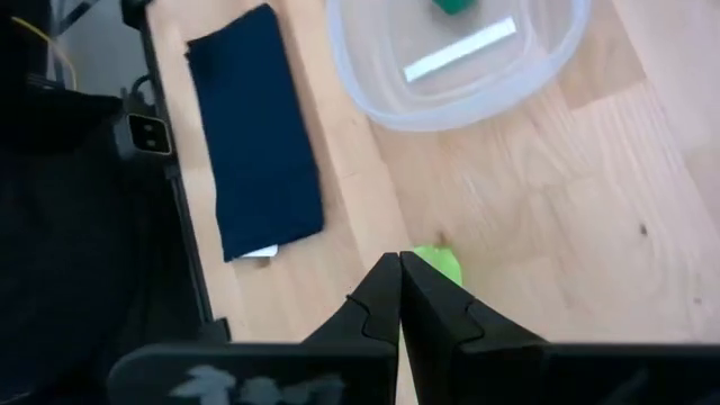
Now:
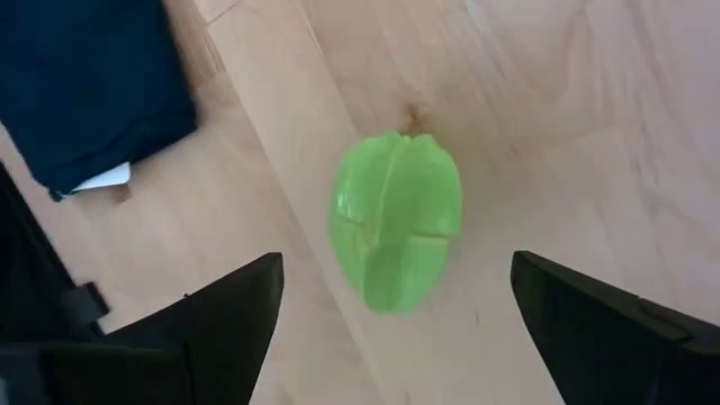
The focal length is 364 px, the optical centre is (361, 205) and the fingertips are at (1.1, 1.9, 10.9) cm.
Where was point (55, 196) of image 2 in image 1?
[228, 258]
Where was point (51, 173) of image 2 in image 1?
[235, 245]
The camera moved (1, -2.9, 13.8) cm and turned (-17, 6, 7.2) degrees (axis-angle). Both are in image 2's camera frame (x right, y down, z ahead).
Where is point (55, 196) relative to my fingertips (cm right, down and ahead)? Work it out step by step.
In image 1: (228, 258)
Lens distortion: small
Without the rotation = (228, 258) rotated by (17, -6, -7.2) degrees = (185, 169)
Disparity in x = 185 - 55 = 130 px
Pixels from centre = 185 - 361 = -176 px
Depth = (focal length × move right - pixels from centre × move ahead) / disparity = (364 × 1 - (-176) × 13.8) / 130 = (364 - (-2428.8)) / 130 = 2792.8 / 130 = 21.5 cm
Right of the camera ≈ -18.3 cm
Down from the camera ≈ -0.5 cm
Offset = (right, down, depth) - fingertips = (-18.3, -0.5, 21.5) - (1.1, 1.9, 10.9) = (-19.4, -2.4, 10.6) cm
Between the fingers? no
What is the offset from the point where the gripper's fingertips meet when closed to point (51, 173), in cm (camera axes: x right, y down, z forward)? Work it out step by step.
In image 1: (235, 245)
Lens distortion: small
Without the rotation = (235, 245) rotated by (17, -6, -7.2) degrees = (189, 155)
Disparity in x = 189 - 51 = 138 px
Pixels from centre = 189 - 361 = -172 px
Depth = (focal length × move right - pixels from centre × move ahead) / disparity = (364 × 1 - (-172) × 13.8) / 138 = (364 - (-2373.6)) / 138 = 2737.6 / 138 = 19.8 cm
Right of the camera ≈ -17.1 cm
Down from the camera ≈ -1.7 cm
Offset = (right, down, depth) - fingertips = (-17.1, -1.7, 19.8) - (1.1, 1.9, 10.9) = (-18.2, -3.6, 8.9) cm
Between the fingers? no
